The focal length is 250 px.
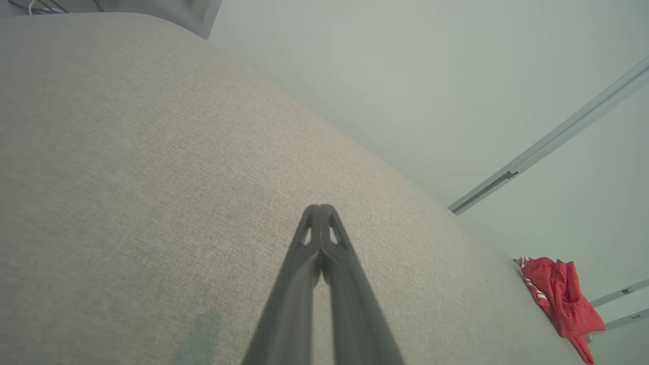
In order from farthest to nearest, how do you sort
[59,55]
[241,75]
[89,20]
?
[241,75] → [89,20] → [59,55]

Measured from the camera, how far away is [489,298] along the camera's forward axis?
14.50 inches

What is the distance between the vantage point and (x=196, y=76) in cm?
29.7

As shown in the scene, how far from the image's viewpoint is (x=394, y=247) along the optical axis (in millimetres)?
299

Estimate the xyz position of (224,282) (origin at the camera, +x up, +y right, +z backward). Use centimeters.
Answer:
(-5.9, -6.6, -16.6)

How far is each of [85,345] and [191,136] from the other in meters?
0.171

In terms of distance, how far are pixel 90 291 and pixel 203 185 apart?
98 mm

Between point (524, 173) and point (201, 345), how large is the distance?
3.310 feet

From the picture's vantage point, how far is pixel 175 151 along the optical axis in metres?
0.205

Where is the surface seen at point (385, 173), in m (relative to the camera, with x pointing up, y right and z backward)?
(0.038, 0.112, -0.452)

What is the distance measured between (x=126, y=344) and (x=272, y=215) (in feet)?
0.416

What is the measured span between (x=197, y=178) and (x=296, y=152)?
0.135 meters

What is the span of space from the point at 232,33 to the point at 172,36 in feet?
1.318

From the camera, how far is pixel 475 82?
2.195 feet

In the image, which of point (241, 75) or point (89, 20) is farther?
point (241, 75)

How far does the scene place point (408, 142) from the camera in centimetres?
79.2

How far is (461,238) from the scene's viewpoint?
46.1 cm

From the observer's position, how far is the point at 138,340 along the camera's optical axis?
125 mm

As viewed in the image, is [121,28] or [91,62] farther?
[121,28]

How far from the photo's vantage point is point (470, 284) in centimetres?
35.7

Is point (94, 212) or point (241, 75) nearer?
point (94, 212)

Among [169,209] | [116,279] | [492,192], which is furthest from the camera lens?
[492,192]

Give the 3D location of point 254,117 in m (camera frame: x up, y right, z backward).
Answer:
(0.095, -0.086, -0.307)
